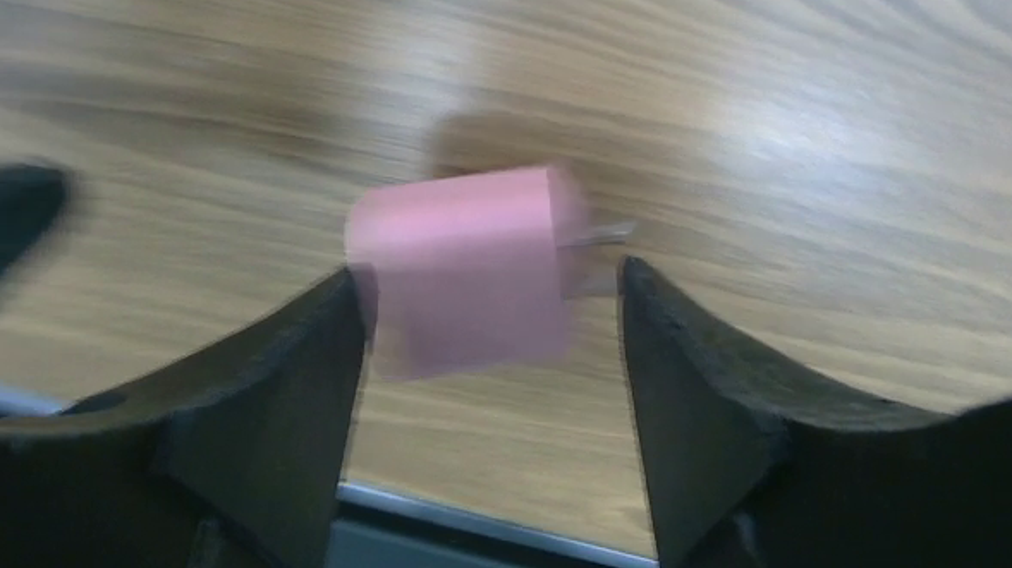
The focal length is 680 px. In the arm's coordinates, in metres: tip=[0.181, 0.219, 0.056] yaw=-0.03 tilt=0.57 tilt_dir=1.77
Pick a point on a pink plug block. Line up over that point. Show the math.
Pink plug block: at (464, 261)
Where the gripper would land: (495, 276)
Error right in the picture: about -0.004 m
Error up in the picture: about 0.008 m
Picture right, in the arm's axes = (cos(yaw), sin(yaw)) = (cos(-0.03), sin(-0.03)) = (1.000, -0.030)
Picture up, in the arm's axes = (-sin(yaw), cos(yaw)) = (0.030, 1.000)
Move = error right * picture right + error up * picture up = -0.004 * (1.000, -0.030) + 0.008 * (0.030, 1.000) = (-0.004, 0.008) m
Goal = tip + move = (0.181, 0.219) + (-0.004, 0.008) = (0.177, 0.227) m
Distance to move = sqrt((-0.004)^2 + 0.008^2) = 0.009 m
Already lined up (within 0.02 m)? 0.009 < 0.02, so yes
